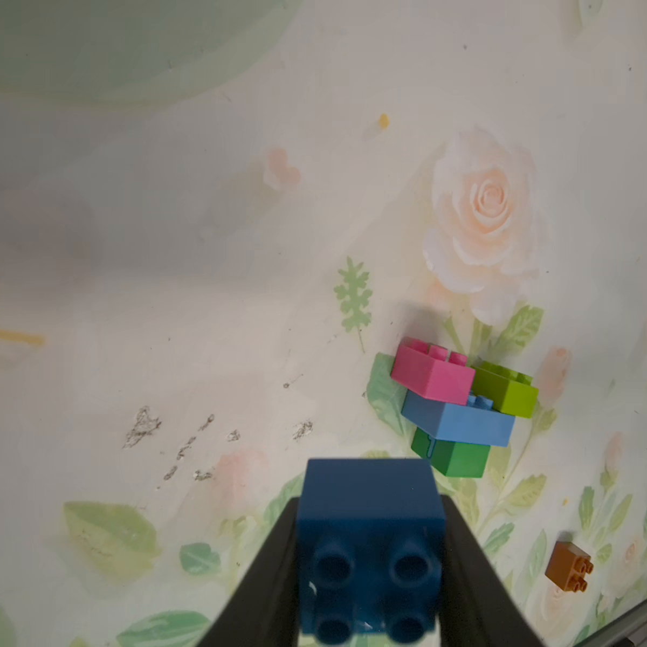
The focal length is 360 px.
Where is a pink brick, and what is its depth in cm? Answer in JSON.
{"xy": [435, 373], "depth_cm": 18.6}
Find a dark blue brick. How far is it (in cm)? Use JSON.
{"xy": [371, 515], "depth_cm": 8.0}
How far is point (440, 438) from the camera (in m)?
0.19
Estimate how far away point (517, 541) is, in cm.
30.5
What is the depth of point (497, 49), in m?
0.22
